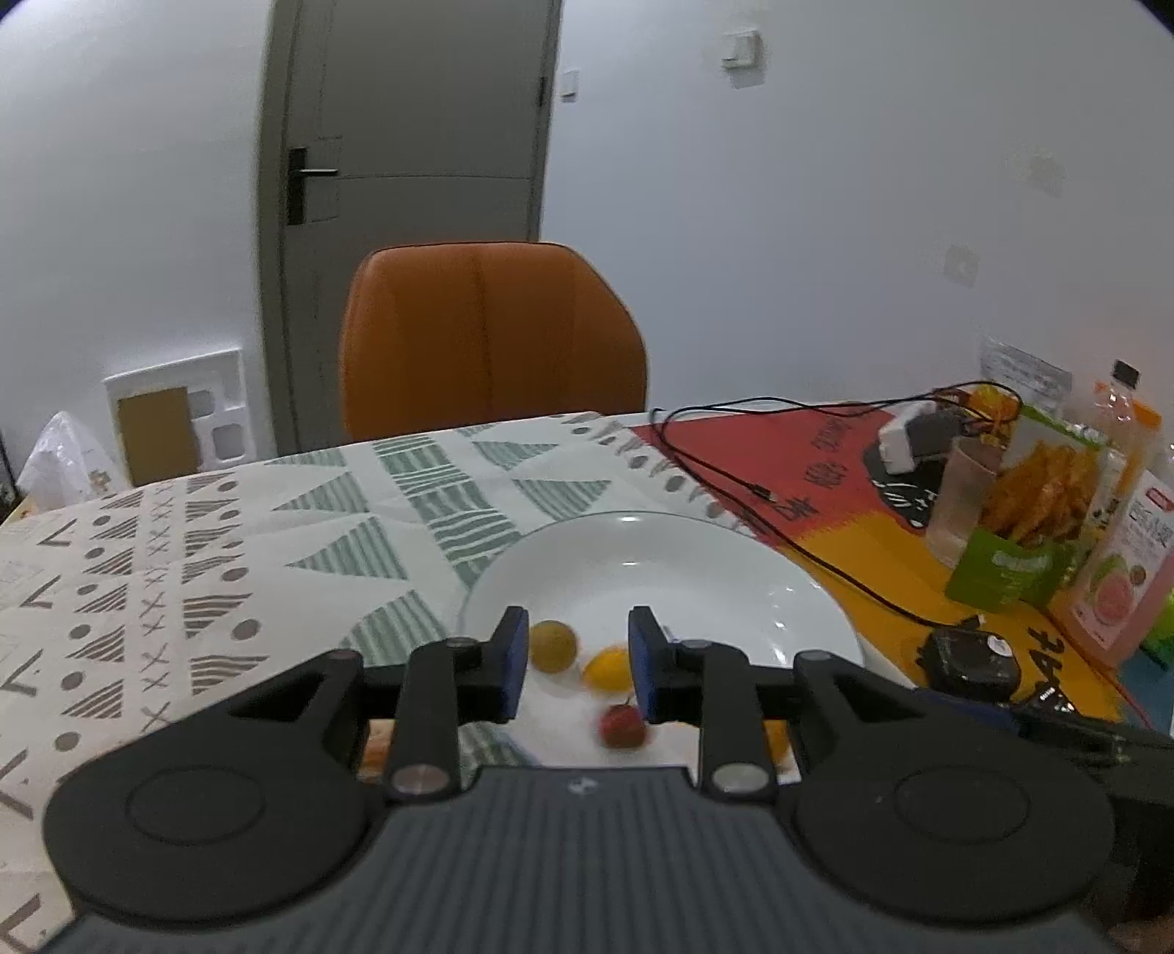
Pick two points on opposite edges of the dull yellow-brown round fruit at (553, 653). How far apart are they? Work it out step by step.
Actual size ~ 2.7 cm
Edge pixels: (553, 620), (553, 673)
Size in pixels = 673 - 620 = 53 px
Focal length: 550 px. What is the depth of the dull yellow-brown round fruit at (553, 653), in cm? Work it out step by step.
Distance = focal length * actual size / size in pixels = 550 * 2.7 / 53 = 28.0 cm
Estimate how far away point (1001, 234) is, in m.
0.518
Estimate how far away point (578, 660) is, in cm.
27.8
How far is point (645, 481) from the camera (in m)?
0.443
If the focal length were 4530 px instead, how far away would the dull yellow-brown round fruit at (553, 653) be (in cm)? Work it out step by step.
Distance = focal length * actual size / size in pixels = 4530 * 2.7 / 53 = 230.8 cm
